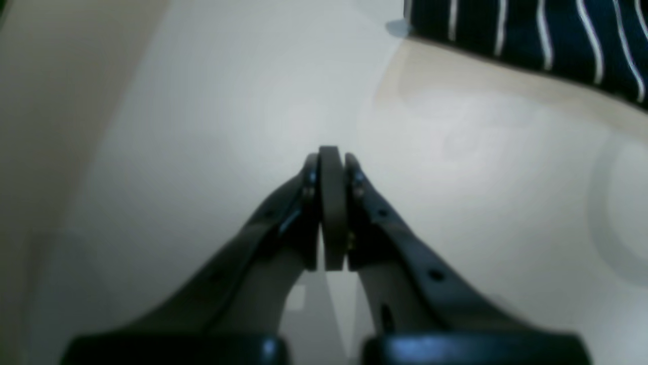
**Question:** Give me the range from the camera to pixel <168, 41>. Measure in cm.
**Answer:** 21.8 centimetres

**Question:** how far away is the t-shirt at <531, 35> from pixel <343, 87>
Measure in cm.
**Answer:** 11.6 centimetres

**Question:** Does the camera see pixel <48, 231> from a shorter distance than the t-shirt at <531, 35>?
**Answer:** No

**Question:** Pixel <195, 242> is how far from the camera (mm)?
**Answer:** 193 millimetres

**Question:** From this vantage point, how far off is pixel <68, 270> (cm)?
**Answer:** 20.9 centimetres

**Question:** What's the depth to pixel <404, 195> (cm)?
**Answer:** 16.9 centimetres

